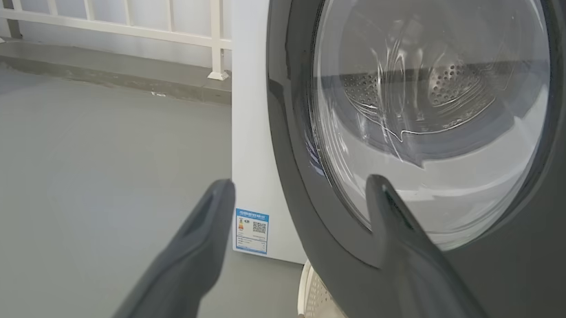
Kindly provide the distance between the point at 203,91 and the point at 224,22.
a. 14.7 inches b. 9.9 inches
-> b
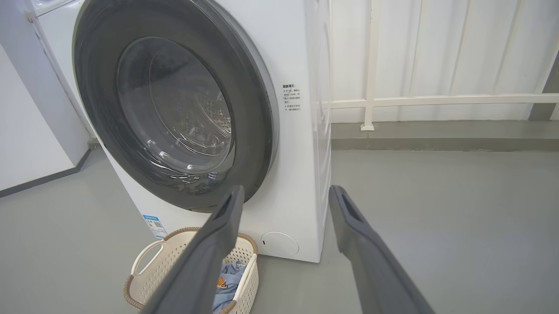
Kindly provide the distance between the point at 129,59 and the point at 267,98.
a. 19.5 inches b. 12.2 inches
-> b
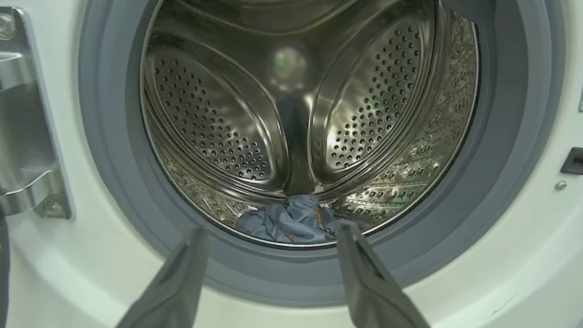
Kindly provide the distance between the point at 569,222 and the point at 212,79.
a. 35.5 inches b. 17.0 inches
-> b
